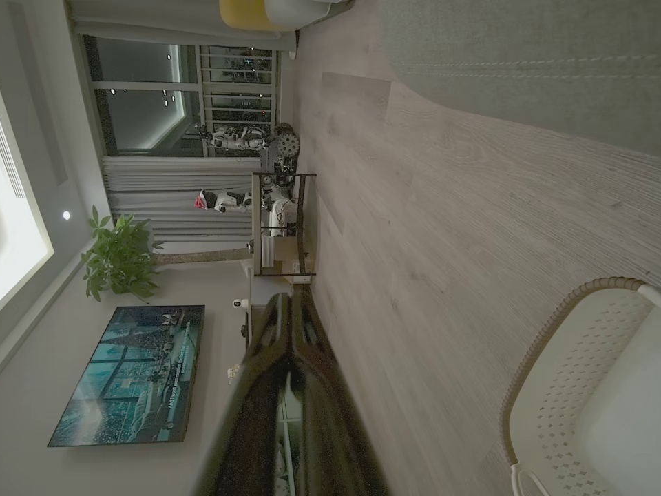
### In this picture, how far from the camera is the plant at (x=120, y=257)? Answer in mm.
about 2841 millimeters

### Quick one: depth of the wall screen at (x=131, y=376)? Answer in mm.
about 2118 millimeters

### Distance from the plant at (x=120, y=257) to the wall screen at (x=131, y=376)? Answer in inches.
about 46.6 inches

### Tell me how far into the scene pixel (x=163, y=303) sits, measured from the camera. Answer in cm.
about 279.0 centimeters

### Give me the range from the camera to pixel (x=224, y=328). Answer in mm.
about 2598 millimeters

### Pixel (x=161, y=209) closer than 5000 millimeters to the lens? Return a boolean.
true

